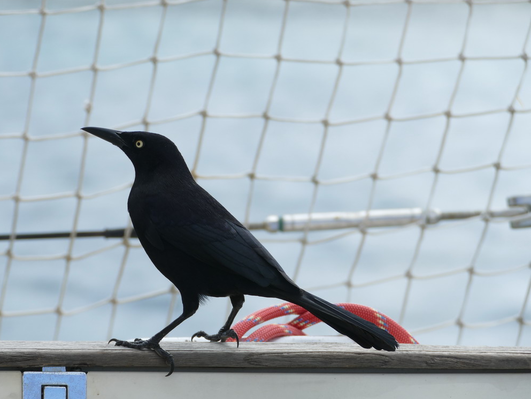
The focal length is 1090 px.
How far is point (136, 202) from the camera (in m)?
0.74
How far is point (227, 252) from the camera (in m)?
0.71
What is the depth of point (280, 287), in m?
0.70
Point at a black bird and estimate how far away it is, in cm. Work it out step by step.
Location: (209, 246)
Edge pixels: (85, 129), (395, 348)
Apparent span = √((395 − 85)² + (348 − 129)²) = 380 px
Physical span ≈ 25.0 cm
Depth = focal length × physical span ÷ apparent span = 1090 × 25.0 ÷ 380 = 71.7 cm
